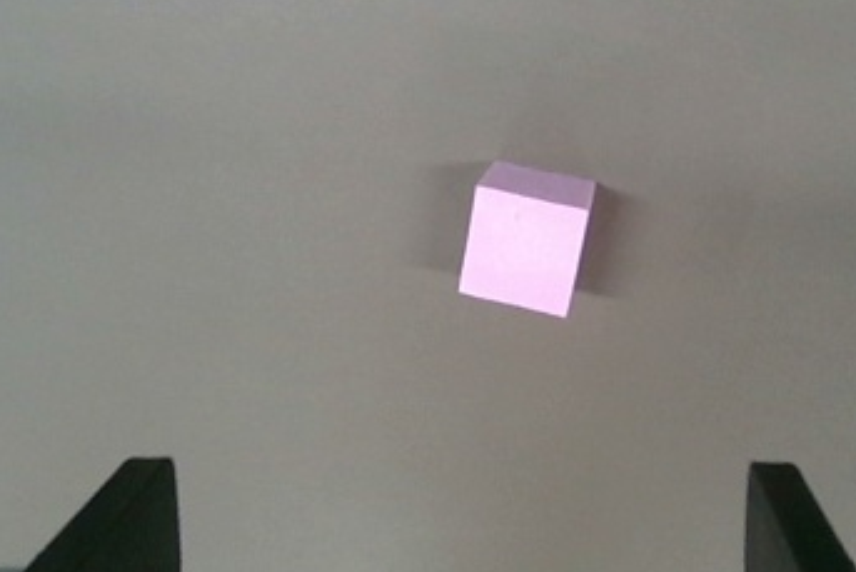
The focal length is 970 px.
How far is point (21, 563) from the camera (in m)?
0.683
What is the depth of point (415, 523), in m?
0.630
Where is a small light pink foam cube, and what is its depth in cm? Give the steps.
Location: (527, 218)
Opposite edges: (471, 226), (581, 249)
Apparent size = √((581 − 471)² + (249 − 226)²) = 112 px
Physical size ≈ 5.9 cm
Distance from the camera = focal length × physical size ÷ apparent size = 970 × 5.9 ÷ 112 = 51.1 cm
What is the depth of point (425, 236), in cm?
58.5
